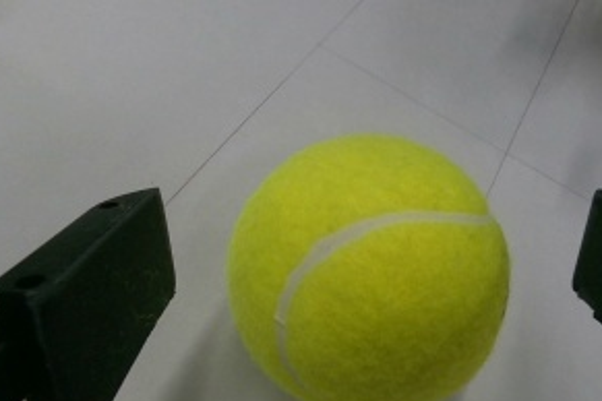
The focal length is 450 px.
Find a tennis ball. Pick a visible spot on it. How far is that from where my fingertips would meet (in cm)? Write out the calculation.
Where the fingertips would meet: pixel (365, 228), depth ≈ 10.8 cm
Tennis ball: pixel (369, 271), depth ≈ 8.0 cm
Forward = object depth - fingertip depth = 8.0 - 10.8 = -2.8 cm
Right of the fingertips ≈ 0.0 cm
Down from the fingertips ≈ 0.9 cm
Total distance = √(forward² + right² + down²) = √((-2.8)² + 0.0² + 0.9²) = 2.9 cm
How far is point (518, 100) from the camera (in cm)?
20.7
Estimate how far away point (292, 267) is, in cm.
8.4
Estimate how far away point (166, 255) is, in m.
0.094
